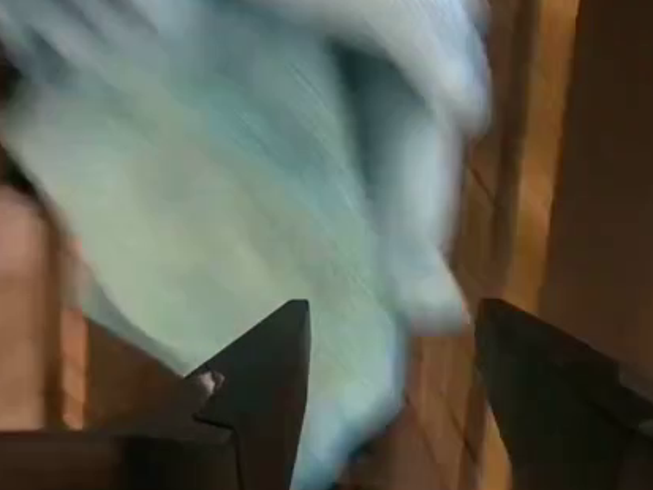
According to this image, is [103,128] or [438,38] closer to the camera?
[438,38]

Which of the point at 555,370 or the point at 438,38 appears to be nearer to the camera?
the point at 555,370

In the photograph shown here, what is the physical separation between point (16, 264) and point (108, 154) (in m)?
0.114

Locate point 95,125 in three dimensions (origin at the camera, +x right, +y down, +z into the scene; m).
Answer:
(-0.096, -0.050, 0.218)

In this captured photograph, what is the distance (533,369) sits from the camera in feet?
0.263

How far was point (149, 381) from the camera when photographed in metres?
0.296

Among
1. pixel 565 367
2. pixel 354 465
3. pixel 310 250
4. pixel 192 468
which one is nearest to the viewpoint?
pixel 192 468

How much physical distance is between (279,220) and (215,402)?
0.151 meters

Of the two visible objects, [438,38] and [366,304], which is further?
[366,304]

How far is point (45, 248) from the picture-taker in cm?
29.5

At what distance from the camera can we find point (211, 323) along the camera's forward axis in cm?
22.9

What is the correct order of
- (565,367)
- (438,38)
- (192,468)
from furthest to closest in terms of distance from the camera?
(438,38) → (565,367) → (192,468)

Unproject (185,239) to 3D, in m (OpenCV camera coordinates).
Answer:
(-0.059, -0.002, 0.222)

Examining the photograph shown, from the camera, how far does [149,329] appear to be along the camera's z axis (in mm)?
235

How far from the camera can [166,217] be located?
0.221 metres

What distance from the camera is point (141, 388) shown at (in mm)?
298

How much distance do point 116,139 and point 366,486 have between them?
222mm

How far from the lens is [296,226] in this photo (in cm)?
21.1

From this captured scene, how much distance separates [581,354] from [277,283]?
154 millimetres

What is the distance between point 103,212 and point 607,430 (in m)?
0.210

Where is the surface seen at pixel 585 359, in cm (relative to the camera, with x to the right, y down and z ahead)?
(3.9, 1.7, 7.5)

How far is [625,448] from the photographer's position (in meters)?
0.059
